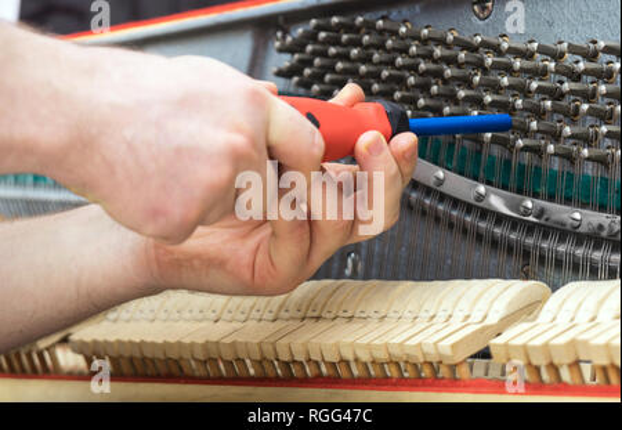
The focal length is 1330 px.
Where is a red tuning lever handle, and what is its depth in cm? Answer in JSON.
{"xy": [342, 123], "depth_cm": 66.7}
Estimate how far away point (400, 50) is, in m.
0.86
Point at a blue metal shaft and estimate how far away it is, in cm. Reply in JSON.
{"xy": [460, 125], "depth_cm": 72.3}
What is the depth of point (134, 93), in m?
0.61
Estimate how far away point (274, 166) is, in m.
0.64
